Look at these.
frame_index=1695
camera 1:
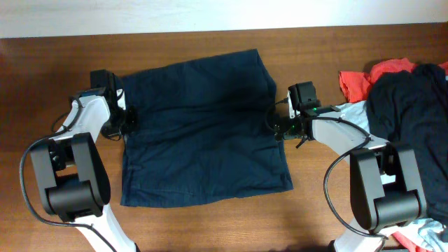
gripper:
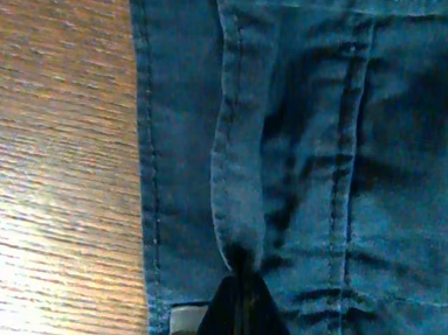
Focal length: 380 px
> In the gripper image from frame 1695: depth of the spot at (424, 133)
9.3 centimeters.
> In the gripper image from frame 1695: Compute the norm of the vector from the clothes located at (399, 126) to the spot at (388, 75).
1.3 centimeters.
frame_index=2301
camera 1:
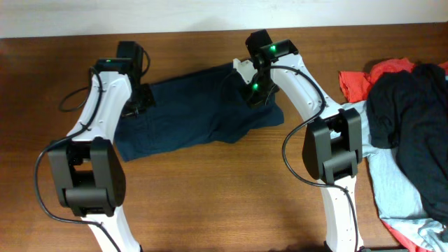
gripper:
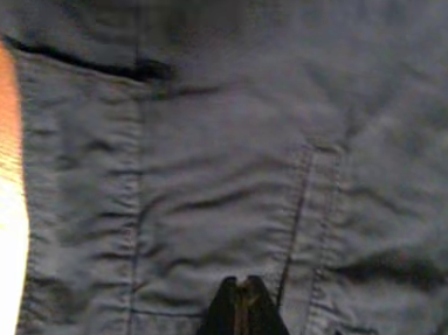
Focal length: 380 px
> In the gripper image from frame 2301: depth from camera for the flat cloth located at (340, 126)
14.0 centimeters.
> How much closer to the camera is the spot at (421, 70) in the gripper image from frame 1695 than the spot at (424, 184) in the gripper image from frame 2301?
4.9 centimeters.
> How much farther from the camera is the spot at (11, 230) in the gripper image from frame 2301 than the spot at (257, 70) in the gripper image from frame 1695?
11.0 centimeters.
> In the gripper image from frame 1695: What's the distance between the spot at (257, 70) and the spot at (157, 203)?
4.1 centimeters.
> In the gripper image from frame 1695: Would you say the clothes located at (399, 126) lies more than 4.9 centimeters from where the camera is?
Yes.
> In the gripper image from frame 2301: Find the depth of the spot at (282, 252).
14.5 centimeters.
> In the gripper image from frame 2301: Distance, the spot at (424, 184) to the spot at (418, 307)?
4.7 centimeters.
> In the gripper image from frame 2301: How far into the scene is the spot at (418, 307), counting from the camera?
14.1 centimeters.
